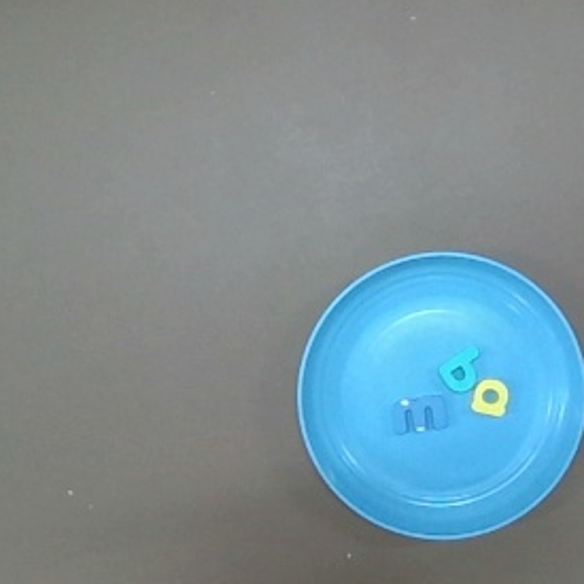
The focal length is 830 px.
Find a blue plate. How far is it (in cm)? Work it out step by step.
Pixel: (444, 385)
Edge pixels: (442, 253), (442, 538)
Size in the image = 538 - 253 = 285 px
True size: about 19.5 cm
Depth = focal length * true size / size in the image = 830 * 19.5 / 285 = 56.8 cm
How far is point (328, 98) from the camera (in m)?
0.58
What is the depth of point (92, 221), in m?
0.58
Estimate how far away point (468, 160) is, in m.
0.58
